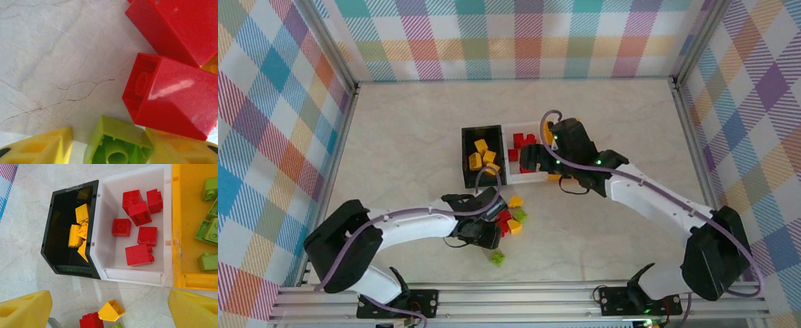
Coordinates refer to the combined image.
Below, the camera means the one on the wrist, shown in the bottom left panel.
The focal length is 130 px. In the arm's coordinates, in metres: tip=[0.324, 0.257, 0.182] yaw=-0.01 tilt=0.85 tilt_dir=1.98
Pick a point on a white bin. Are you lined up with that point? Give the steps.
White bin: at (134, 278)
Going straight down, the gripper lands at: (149, 290)
Offset right in the image: about -0.015 m
Offset up in the image: about 0.020 m
Image right, in the arm's axes = (cos(yaw), sin(yaw)) = (cos(-0.01), sin(-0.01)) = (1.000, -0.010)
Image up, in the arm's axes = (-sin(yaw), cos(yaw)) = (0.010, 1.000)
Move = offset right * image right + offset up * image up = -0.015 * (1.000, -0.010) + 0.020 * (0.010, 1.000) = (-0.015, 0.020) m
New position = tip + move = (0.324, 0.257) + (-0.015, 0.020) = (0.309, 0.277) m
Length of the move = sqrt((-0.015)^2 + 0.020^2) = 0.025 m
Lined up (within 0.02 m)? 0.025 >= 0.02, so no
